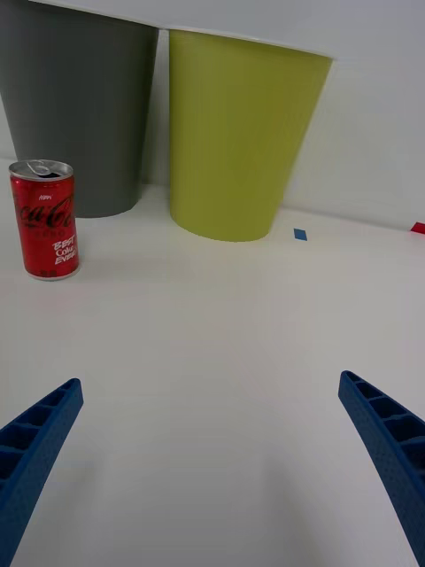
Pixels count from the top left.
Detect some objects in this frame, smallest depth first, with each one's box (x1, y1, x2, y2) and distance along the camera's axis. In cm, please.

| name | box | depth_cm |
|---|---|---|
| red soda can | [9, 159, 79, 280] | 29.2 |
| dark gray bin | [0, 0, 158, 217] | 37.3 |
| yellow-green bin | [170, 30, 332, 241] | 37.6 |

